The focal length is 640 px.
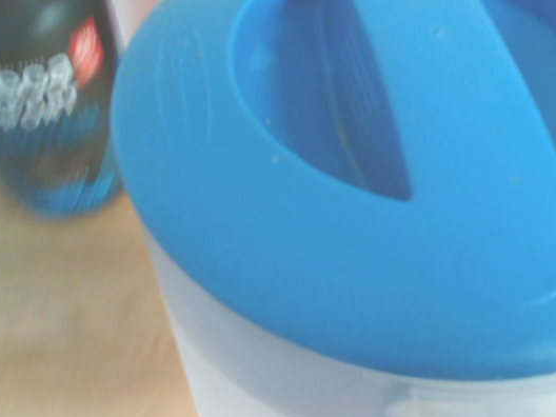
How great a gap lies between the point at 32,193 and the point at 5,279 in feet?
0.228

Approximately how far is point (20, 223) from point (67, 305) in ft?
0.281

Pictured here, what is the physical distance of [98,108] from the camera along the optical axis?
1.515 ft

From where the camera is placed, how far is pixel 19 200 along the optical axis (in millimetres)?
523

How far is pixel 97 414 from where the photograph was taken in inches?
17.86

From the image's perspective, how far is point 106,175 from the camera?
0.516 meters

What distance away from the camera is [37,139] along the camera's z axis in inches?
17.70

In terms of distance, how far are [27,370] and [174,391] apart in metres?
0.107

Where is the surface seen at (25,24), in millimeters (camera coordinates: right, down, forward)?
(-145, -106, 373)

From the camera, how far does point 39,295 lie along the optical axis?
1.629 feet

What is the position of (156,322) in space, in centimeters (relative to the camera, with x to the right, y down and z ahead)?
(-9.2, 8.7, 48.9)

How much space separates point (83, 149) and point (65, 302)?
0.119 metres

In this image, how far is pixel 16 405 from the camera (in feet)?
1.492

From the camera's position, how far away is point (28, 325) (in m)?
0.485

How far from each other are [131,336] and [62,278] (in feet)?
0.243

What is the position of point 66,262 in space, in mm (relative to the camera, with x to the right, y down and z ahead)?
(-167, 43, 511)

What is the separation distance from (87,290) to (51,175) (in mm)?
92

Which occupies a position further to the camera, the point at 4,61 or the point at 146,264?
the point at 146,264

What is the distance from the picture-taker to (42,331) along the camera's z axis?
483mm

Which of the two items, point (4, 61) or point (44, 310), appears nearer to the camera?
point (4, 61)
